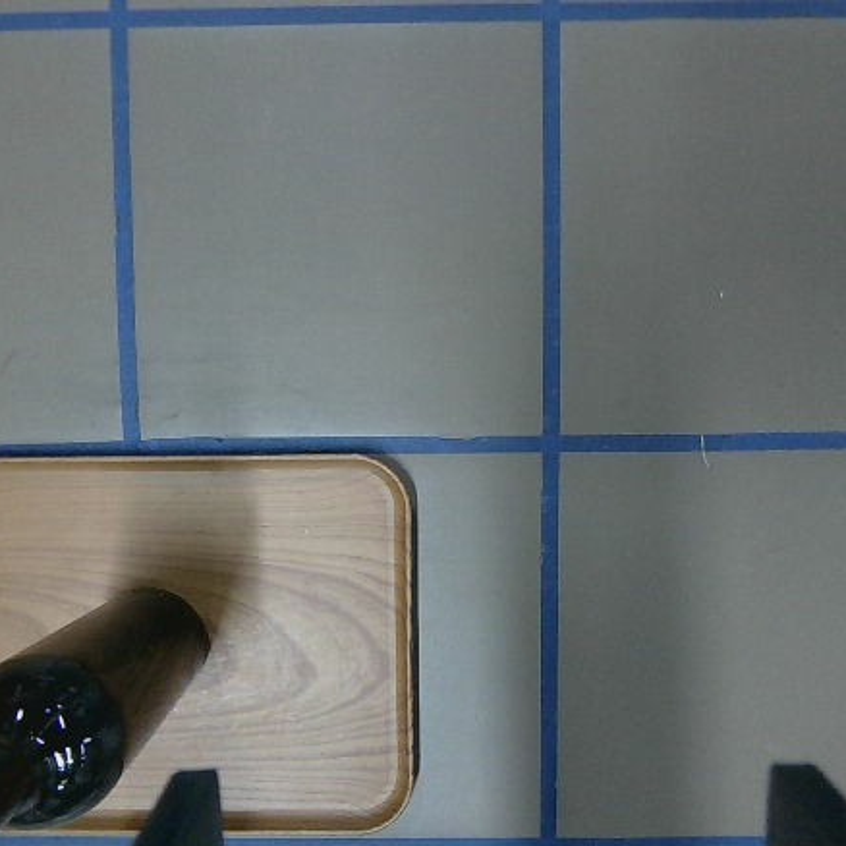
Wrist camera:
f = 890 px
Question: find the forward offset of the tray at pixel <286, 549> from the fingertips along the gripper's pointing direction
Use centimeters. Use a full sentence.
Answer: Projected onto the approach axis, the distance from the fingertips to the tray at pixel <286, 549> comes to 36.2 centimeters.

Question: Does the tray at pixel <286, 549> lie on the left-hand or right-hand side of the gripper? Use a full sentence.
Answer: Relative to the end effector, the tray at pixel <286, 549> falls on the left.

